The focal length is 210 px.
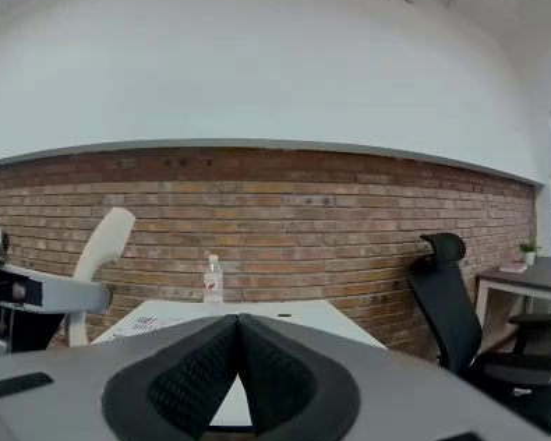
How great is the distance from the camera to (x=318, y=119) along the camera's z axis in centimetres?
84.4

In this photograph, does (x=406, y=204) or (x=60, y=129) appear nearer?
(x=60, y=129)

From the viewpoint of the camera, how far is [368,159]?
1.034 meters

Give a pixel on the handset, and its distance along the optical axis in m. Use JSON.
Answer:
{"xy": [99, 254], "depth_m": 0.162}

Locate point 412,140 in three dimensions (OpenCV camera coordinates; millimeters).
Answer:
(681, -380, 934)

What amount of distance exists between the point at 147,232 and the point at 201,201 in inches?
11.28

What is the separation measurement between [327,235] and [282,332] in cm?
90.9

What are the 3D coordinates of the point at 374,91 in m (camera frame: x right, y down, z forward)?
(0.504, -0.618, 0.912)

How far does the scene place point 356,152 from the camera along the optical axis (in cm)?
95.8

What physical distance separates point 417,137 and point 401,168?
184mm

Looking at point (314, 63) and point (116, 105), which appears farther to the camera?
point (314, 63)

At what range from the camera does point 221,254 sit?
88.1 centimetres

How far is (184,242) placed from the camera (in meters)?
0.856

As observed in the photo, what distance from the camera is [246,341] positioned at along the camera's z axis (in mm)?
99

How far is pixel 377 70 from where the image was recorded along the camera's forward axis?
0.928 meters

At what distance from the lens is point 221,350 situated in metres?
0.090

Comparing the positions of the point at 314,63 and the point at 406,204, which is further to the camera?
the point at 406,204

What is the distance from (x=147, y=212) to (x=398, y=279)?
1.271 m
